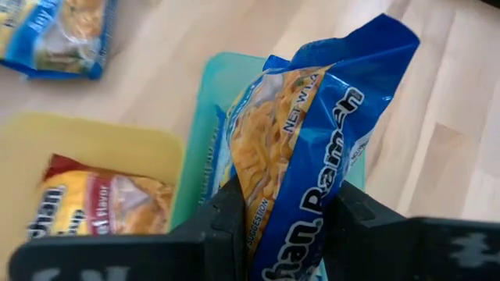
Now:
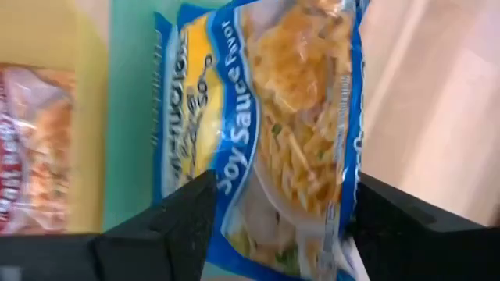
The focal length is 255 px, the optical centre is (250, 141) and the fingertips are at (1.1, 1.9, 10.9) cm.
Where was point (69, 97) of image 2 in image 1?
[154, 202]
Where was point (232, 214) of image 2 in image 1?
out of view
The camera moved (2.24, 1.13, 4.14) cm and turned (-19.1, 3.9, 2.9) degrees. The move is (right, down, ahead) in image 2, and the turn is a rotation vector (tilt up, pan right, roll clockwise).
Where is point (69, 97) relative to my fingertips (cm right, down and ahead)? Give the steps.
In image 1: (154, 202)
Lens distortion: small
Corrected for the turn = (154, 202) rotated by (19.1, -3.9, -2.9) degrees = (137, 121)
Shift in x = 137 − 69 = 68 px
Pixels from centre = 137 − 250 = -113 px
Depth = (focal length × move right − pixels from centre × move ahead) ÷ shift = (255 × 2.24 − (-113) × 4.14) ÷ 68 = (571.2 − (-467.82)) ÷ 68 = 1039.02 ÷ 68 = 15.3 cm
Right of the camera ≈ -11.0 cm
Down from the camera ≈ -2.7 cm
Offset = (right, down, depth) − fingertips = (-11.0, -2.7, 15.3) − (1.1, 1.9, 10.9) = (-12.1, -4.6, 4.4) cm
Between the fingers? no
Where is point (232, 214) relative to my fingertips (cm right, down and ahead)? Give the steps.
In image 1: out of view, so can't triangulate
Depth by eye ≈ 9.9 cm
Right of the camera = (x − centre x) × depth ÷ focal length = (232 − 250) × 9.9 ÷ 255 = -0.7 cm
Down from the camera = (y − centre y) × depth ÷ focal length = (214 − 141) × 9.9 ÷ 255 = 2.8 cm
Offset = (right, down, depth) − fingertips = (-0.7, 2.8, 9.9) − (1.1, 1.9, 10.9) = (-1.8, 0.9, -1.0) cm
Between the fingers? yes
